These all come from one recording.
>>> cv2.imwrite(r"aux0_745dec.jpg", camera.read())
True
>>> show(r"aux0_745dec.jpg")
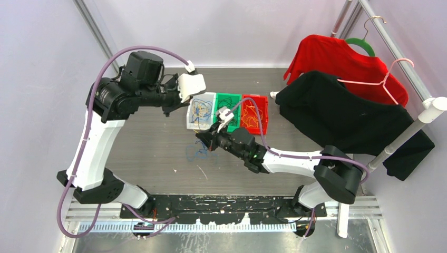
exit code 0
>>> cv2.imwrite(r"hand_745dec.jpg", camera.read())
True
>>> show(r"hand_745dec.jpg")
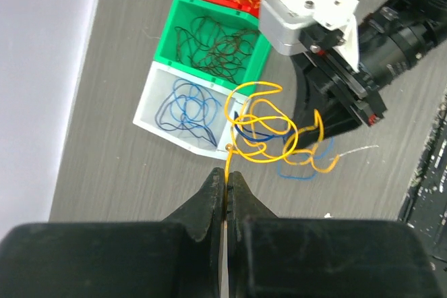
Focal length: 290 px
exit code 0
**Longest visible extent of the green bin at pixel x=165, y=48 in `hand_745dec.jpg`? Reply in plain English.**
I'd guess 18.6cm.

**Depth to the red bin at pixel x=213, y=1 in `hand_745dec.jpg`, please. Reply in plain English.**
About 47.9cm.

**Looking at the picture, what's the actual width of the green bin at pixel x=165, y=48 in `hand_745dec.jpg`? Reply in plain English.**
That'd be about 12.0cm.

